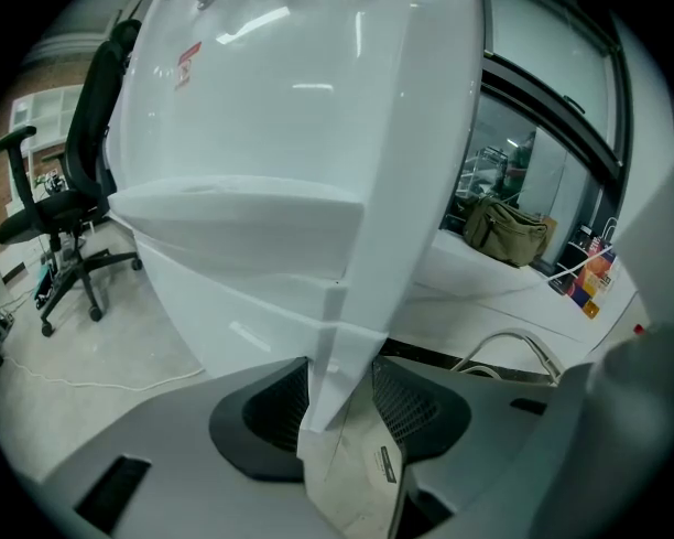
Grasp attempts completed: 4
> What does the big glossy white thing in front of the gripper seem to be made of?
It looks like smooth, shiny plastic or coated metal.
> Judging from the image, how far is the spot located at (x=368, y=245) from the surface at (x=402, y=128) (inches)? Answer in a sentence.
A string stretched from the spot located at (x=368, y=245) to the surface at (x=402, y=128) would measure 1.9 in.
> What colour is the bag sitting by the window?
Olive green
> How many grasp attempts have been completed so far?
4 attempts
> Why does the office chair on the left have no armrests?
It does have an armrest, which you can see sticking out on its left side.
